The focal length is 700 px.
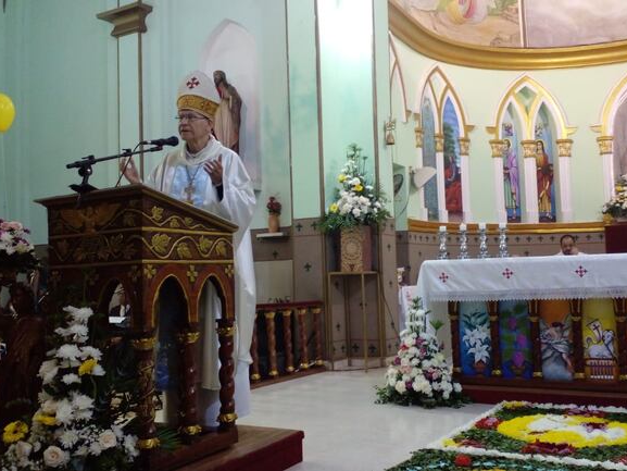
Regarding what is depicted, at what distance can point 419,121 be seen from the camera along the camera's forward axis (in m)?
11.2

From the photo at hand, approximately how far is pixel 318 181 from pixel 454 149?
4.07 metres

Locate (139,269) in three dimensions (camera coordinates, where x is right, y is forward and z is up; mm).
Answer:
(-726, 2936, -141)

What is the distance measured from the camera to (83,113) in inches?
442

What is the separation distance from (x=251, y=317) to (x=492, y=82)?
9.72 m

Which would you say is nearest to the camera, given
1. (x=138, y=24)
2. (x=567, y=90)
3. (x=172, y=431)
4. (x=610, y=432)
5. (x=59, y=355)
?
(x=59, y=355)

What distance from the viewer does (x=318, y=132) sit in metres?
8.77

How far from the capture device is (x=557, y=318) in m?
5.56

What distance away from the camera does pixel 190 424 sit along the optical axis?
331cm

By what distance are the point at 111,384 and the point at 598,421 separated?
3.29 metres

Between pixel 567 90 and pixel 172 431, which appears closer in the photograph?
pixel 172 431

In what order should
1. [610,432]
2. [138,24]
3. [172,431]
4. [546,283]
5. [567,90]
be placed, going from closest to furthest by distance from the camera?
[172,431], [610,432], [546,283], [138,24], [567,90]

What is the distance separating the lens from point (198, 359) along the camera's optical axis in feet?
12.0

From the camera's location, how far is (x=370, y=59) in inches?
354

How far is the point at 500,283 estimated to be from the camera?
5534mm

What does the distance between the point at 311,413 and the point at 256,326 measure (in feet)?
7.31

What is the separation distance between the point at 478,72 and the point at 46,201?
1045 centimetres

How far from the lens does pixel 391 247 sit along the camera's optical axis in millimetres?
8992

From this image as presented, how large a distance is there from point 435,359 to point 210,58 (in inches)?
242

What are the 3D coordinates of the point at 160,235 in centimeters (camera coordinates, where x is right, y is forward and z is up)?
(-67, 308, 0)

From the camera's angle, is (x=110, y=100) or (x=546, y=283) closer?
(x=546, y=283)

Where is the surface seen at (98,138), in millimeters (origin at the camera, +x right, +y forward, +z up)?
(-3370, 11008, 1515)

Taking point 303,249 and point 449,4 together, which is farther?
point 449,4
